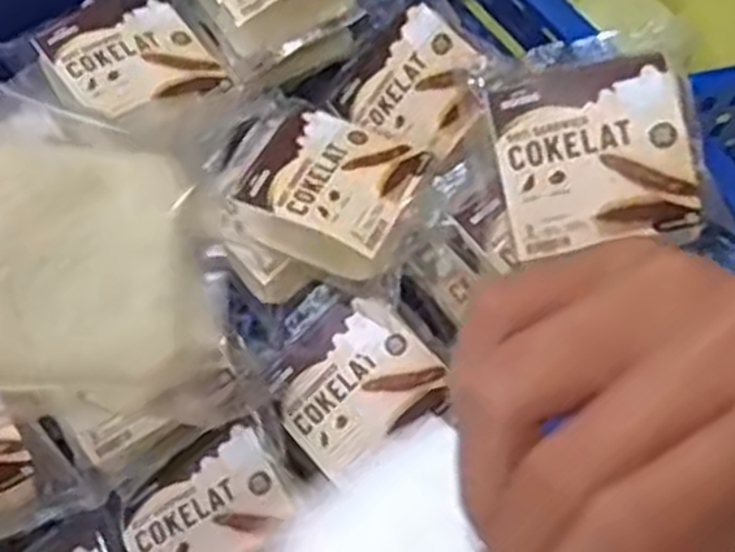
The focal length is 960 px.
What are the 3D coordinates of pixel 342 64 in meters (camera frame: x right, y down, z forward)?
(-0.017, -0.143, 0.642)

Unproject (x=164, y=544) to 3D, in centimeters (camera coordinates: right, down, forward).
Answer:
(-11.0, 14.5, 51.5)

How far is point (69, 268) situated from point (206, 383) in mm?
204

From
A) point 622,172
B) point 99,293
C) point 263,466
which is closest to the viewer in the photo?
point 99,293

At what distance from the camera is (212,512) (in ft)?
1.70

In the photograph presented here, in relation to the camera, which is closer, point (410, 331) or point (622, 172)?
point (622, 172)

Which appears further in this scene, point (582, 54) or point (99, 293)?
point (582, 54)

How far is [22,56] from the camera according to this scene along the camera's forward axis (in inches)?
22.68

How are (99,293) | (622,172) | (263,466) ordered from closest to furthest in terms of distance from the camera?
(99,293) → (622,172) → (263,466)

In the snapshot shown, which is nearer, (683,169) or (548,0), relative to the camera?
(683,169)

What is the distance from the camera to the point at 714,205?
483 millimetres

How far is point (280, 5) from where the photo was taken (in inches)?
23.15

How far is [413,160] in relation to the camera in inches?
22.36

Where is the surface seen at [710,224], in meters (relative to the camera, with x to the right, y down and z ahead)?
(0.170, -0.026, 0.487)

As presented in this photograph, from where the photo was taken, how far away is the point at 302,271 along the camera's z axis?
21.99 inches

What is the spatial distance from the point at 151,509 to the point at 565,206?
27.3 cm

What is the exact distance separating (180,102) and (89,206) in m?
0.24

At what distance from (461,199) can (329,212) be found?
0.242 ft

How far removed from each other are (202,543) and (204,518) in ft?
0.04

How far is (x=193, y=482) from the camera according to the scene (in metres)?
0.52

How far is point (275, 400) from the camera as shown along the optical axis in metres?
0.55

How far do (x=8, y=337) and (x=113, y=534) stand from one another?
0.25 meters

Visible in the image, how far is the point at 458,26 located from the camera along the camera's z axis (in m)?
0.60
